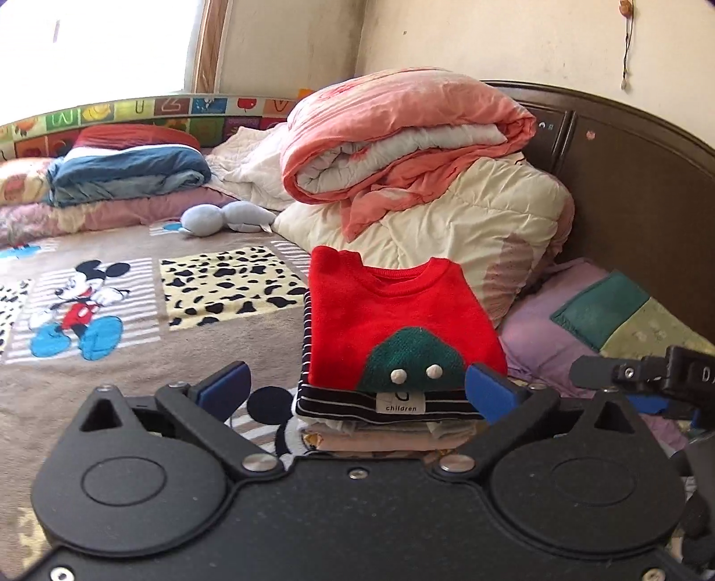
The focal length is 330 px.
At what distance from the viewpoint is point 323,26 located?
1285 millimetres

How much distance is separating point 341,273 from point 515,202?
0.414m

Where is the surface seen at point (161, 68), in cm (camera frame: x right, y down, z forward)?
(-90.4, -100.1, 106.8)

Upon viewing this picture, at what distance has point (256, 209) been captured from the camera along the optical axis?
2.827ft

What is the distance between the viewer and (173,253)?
689 mm

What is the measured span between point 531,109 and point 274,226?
81.5cm

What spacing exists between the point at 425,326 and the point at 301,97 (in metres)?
1.516

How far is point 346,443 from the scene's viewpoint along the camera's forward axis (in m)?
0.325

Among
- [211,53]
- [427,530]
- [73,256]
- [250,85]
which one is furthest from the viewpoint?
[250,85]

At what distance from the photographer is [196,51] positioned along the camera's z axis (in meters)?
1.089

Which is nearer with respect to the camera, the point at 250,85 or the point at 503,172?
the point at 503,172

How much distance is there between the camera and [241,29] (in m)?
1.102

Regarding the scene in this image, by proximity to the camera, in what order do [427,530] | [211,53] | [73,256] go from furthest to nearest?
[211,53], [73,256], [427,530]

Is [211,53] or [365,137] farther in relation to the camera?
[211,53]

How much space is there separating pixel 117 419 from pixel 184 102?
150.2cm

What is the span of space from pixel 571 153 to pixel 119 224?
1285 mm

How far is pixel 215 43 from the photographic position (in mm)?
1076

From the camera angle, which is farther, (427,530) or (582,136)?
(582,136)

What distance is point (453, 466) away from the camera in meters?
0.060

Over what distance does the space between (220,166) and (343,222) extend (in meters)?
0.648

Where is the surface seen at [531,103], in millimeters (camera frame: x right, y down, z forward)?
(505, -540, 776)

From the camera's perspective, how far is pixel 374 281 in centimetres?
39.9

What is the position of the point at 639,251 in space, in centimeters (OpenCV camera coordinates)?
(63.1, -8.2, 55.0)
